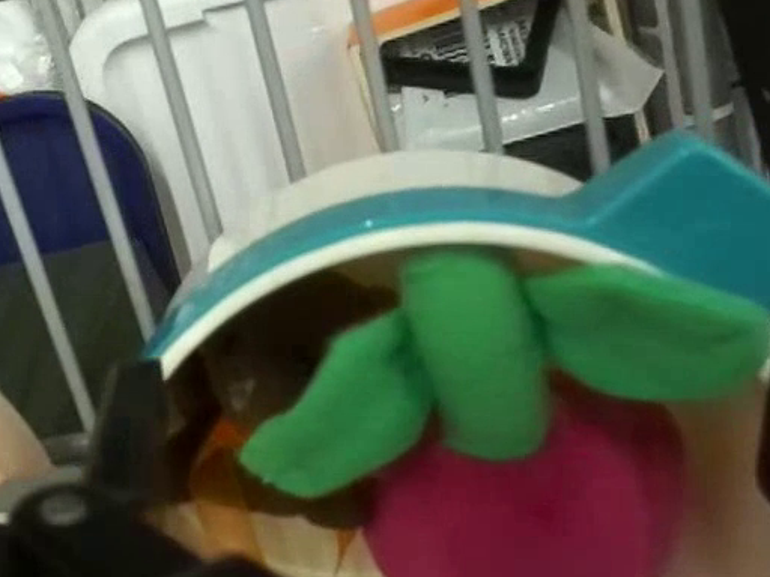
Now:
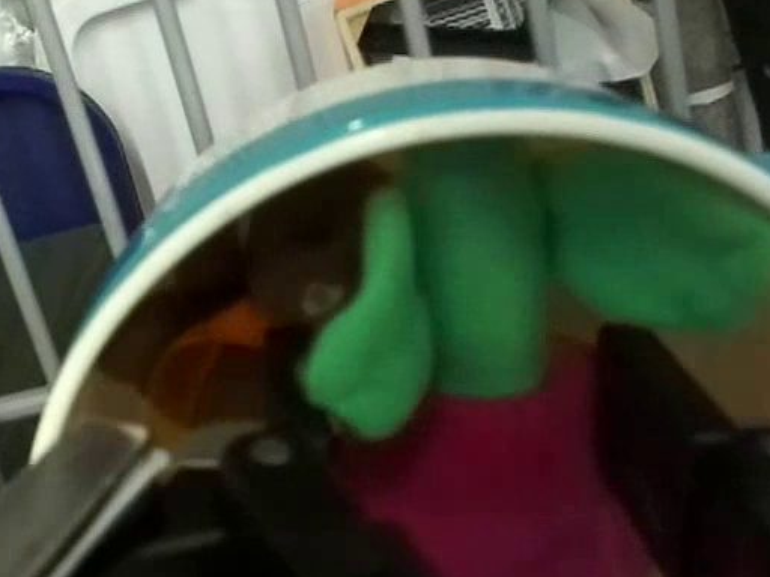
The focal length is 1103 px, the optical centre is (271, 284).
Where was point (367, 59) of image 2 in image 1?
[379, 91]
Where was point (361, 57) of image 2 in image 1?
[373, 89]
